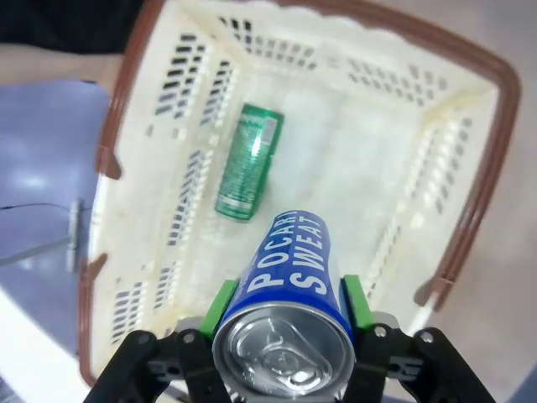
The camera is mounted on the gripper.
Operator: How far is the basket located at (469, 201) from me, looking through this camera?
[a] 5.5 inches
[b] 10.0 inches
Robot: a
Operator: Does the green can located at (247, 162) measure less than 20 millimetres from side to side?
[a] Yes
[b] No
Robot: b
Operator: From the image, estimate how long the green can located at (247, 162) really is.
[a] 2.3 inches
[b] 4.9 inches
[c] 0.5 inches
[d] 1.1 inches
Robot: b
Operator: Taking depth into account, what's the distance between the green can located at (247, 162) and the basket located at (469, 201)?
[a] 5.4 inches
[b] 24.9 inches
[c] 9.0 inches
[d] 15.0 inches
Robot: c
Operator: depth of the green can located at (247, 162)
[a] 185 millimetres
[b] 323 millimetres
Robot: b
